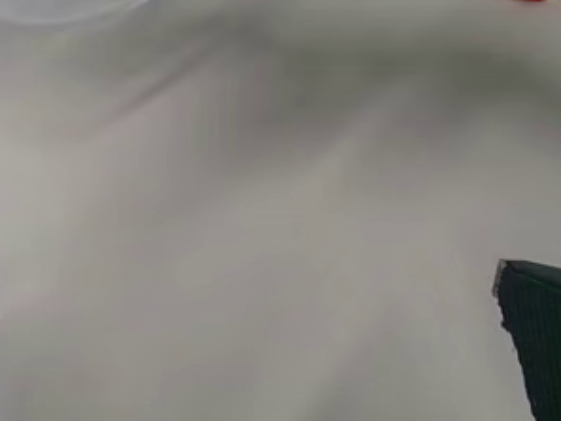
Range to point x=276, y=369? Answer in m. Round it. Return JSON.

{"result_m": 0.15}

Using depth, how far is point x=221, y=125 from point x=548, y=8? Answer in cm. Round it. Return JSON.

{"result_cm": 15}

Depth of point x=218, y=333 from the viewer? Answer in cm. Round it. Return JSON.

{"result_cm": 15}

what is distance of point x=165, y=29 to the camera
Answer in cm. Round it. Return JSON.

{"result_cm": 22}

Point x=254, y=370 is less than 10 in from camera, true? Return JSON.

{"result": true}

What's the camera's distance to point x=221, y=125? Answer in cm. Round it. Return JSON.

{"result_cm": 20}

